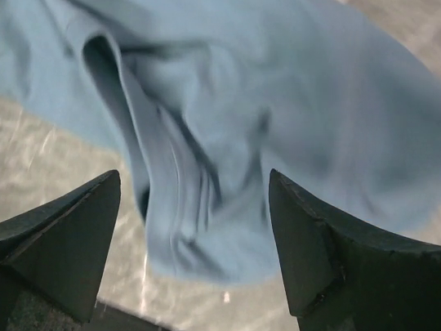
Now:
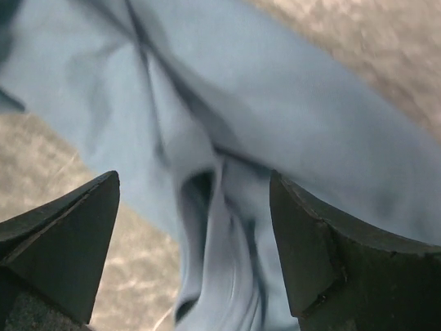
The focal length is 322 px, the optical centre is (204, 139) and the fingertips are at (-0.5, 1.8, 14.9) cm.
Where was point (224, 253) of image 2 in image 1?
[155, 130]
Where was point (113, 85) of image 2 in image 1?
[19, 16]
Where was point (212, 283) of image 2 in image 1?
[154, 161]
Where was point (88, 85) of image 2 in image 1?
[0, 25]
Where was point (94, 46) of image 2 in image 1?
out of view
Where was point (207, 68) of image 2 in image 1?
out of view
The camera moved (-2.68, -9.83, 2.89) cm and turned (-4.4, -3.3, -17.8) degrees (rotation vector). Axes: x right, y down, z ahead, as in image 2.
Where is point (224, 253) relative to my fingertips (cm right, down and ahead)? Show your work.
In image 1: (155, 130)
Lens distortion: small
With the camera's turn undone = (155, 130) rotated by (4.4, 3.3, 17.8) degrees = (182, 94)
Parallax in y = 94 − 253 = -159 px
Pixels from centre = 94 − 139 = -45 px
Depth = (focal length × move down − pixels from centre × move ahead) ÷ parallax = (322 × (-9.83) − (-45) × 2.89) ÷ (-159) = (-3165.26 − (-130.05)) ÷ (-159) = -3035.21 ÷ (-159) = 19.1 cm
Right of the camera = (x − centre x) × depth ÷ focal length = (224 − 204) × 19.1 ÷ 322 = 1.2 cm
Down from the camera = (y − centre y) × depth ÷ focal length = (253 − 139) × 19.1 ÷ 322 = 6.8 cm
From the fingertips = (right, down, depth) − fingertips = (1.2, 6.8, 19.1) − (-0.5, 1.8, 14.9) = (1.7, 5.0, 4.2) cm
If I closed now, would that point be between the fingertips? no
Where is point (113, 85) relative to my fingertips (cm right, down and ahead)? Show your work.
In image 1: (19, 16)
Lens distortion: small
With the camera's turn undone = (19, 16) rotated by (4.4, 3.3, 17.8) degrees = (86, -58)
Parallax in y = -58 − 85 = -143 px
Pixels from centre = -58 − 139 = -197 px
Depth = (focal length × move down − pixels from centre × move ahead) ÷ parallax = (322 × (-9.83) − (-197) × 2.89) ÷ (-143) = (-3165.26 − (-569.33)) ÷ (-143) = -2595.93 ÷ (-143) = 18.2 cm
Right of the camera = (x − centre x) × depth ÷ focal length = (113 − 204) × 18.2 ÷ 322 = -5.1 cm
Down from the camera = (y − centre y) × depth ÷ focal length = (85 − 139) × 18.2 ÷ 322 = -3.1 cm
From the fingertips = (right, down, depth) − fingertips = (-5.1, -3.1, 18.2) − (-0.5, 1.8, 14.9) = (-4.6, -4.9, 3.3) cm
If I closed now, would that point be between the fingertips? no
